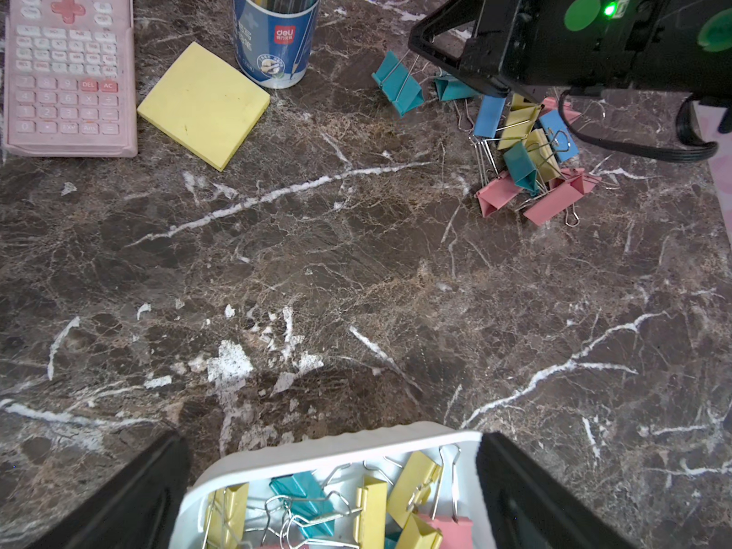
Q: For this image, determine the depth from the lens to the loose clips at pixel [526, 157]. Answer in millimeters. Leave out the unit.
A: 321
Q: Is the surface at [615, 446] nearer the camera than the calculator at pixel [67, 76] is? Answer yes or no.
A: No
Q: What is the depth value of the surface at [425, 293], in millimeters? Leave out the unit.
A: 296
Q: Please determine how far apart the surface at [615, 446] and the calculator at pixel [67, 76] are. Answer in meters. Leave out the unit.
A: 0.581
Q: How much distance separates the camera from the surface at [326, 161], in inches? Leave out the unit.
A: 11.0
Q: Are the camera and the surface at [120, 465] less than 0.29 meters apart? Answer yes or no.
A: Yes
